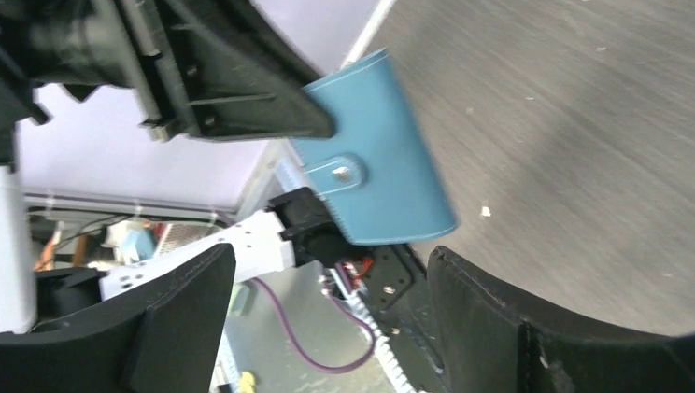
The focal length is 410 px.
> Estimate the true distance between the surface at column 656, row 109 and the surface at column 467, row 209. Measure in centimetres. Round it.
19 centimetres
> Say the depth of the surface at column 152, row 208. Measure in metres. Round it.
0.73 metres
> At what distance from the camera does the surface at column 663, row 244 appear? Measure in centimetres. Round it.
33 centimetres
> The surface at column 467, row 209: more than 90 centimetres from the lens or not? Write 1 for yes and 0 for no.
0
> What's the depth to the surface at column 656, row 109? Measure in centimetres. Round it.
35 centimetres
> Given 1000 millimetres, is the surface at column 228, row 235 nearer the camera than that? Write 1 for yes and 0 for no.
1
